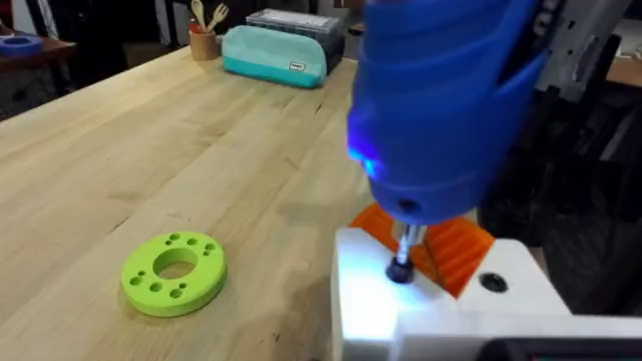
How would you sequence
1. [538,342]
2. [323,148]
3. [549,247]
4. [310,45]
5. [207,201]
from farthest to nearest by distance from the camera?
[549,247] → [310,45] → [323,148] → [207,201] → [538,342]

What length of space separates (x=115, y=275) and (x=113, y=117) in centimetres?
33.5

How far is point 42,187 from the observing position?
437 mm

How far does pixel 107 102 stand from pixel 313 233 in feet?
1.498

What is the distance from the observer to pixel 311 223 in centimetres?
42.5

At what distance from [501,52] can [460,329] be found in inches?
2.25

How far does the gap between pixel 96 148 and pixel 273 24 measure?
0.458 meters

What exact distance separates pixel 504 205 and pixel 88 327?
1.817 meters

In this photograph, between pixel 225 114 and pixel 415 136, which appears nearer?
pixel 415 136

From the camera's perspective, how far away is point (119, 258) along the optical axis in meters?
0.362

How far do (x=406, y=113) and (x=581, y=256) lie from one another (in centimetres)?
185.0

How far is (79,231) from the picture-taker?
0.386 meters

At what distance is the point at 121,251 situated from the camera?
37.0 centimetres

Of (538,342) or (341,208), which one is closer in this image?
(538,342)

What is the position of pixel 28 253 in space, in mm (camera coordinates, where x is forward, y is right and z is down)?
(357, -284, 68)

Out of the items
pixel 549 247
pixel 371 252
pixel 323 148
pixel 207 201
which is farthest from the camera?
pixel 549 247

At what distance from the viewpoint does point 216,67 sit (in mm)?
797

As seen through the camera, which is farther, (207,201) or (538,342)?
(207,201)

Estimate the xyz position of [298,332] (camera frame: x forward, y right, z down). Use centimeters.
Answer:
(31.4, -1.7, 12.7)

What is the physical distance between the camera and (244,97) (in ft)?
2.247

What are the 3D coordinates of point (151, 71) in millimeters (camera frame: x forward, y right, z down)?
(751, -342, -231)

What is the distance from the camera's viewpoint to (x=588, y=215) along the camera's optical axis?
178.0 cm

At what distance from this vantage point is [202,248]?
35.6 cm
